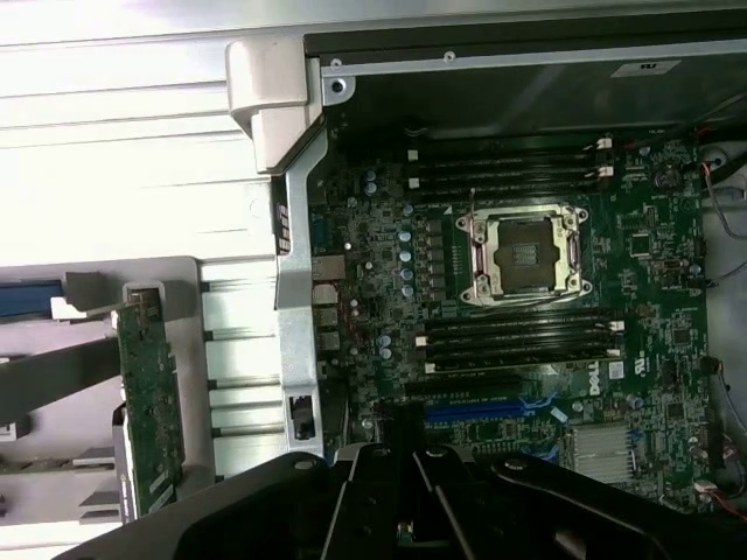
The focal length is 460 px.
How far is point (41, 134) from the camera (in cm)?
36.3
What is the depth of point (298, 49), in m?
0.20
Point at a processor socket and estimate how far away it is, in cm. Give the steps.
Position in the image: (525, 247)
Opposite edges: (472, 257), (579, 252)
Apparent size = √((579 - 472)² + (257 - 252)²) = 107 px
Real size ≈ 8.3 cm
Distance from the camera = focal length × real size / apparent size = 460 × 8.3 / 107 = 35.7 cm
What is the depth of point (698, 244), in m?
0.35
